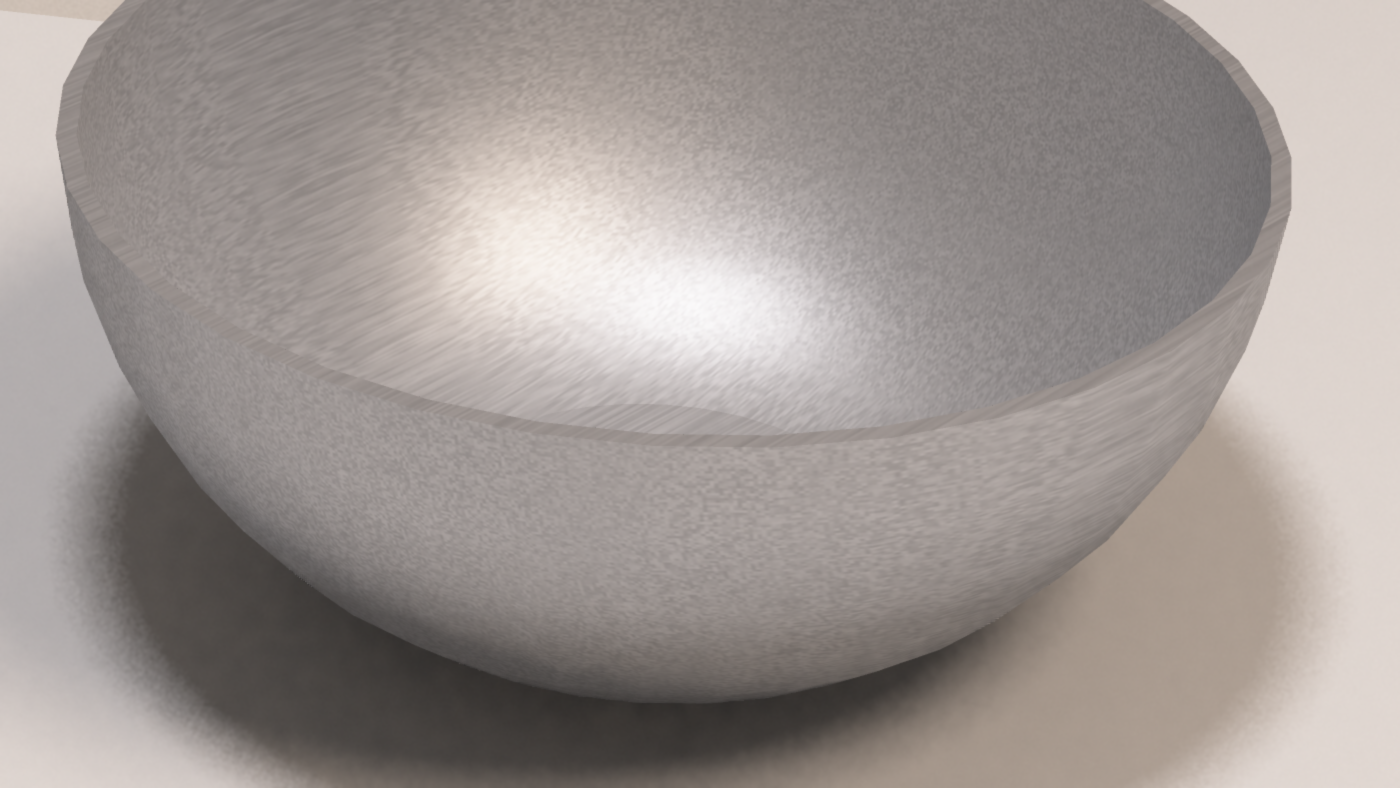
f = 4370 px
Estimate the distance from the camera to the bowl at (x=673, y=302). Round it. roughly 73 centimeters
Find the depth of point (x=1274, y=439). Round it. roughly 72 centimeters
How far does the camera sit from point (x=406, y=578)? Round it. roughly 60 centimeters
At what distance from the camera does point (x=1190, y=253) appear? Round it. roughly 68 centimeters
